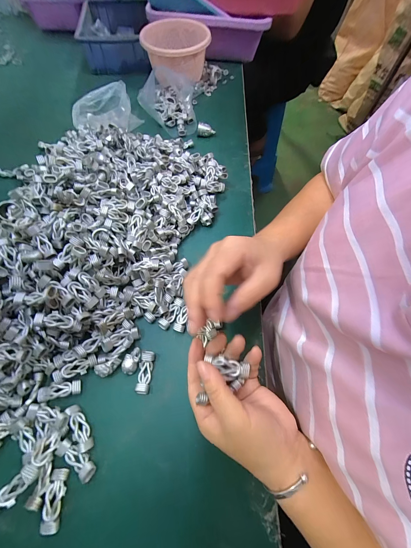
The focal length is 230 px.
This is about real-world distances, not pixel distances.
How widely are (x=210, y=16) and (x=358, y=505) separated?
2.635ft

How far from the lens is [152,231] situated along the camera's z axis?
1.066ft

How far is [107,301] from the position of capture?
0.299 m

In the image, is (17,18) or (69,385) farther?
(17,18)

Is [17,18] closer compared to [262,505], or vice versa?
[262,505]

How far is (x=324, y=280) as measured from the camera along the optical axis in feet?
0.747

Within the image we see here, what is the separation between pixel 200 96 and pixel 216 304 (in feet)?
1.797

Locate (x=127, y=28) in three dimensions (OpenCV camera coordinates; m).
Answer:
(-0.221, -0.696, 0.661)

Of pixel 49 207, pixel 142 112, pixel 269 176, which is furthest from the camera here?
pixel 269 176

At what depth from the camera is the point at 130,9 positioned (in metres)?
0.606

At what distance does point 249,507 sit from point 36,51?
1.086m

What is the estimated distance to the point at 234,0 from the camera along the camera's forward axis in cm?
48.7

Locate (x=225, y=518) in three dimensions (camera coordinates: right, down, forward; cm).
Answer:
(1.9, 23.7, 22.5)

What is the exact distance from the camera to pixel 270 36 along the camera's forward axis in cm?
64.1

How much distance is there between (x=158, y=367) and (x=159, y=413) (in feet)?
0.158

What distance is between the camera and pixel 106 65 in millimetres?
580

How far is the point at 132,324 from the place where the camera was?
0.968ft

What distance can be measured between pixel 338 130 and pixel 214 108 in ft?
4.736

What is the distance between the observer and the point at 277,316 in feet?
0.990

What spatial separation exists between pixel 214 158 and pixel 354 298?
36.4 centimetres

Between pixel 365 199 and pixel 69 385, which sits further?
pixel 69 385

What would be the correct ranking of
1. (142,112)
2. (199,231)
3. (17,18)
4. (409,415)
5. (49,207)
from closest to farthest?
(409,415), (49,207), (199,231), (142,112), (17,18)

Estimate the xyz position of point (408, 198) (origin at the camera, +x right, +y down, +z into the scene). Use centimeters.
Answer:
(14.5, -5.4, 16.7)
